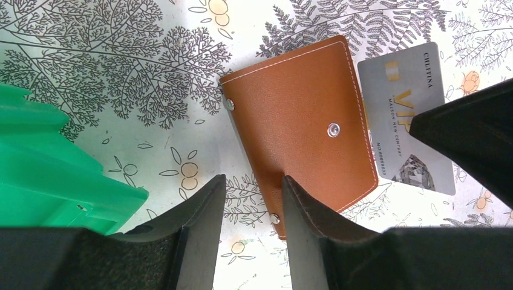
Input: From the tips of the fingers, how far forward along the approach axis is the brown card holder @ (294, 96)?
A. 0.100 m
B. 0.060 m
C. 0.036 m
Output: C
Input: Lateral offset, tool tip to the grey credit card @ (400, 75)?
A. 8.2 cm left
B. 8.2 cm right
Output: B
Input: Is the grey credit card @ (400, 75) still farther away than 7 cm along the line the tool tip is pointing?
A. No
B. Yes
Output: A
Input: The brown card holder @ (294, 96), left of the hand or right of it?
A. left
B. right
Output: B
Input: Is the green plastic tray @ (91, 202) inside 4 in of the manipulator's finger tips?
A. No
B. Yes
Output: B
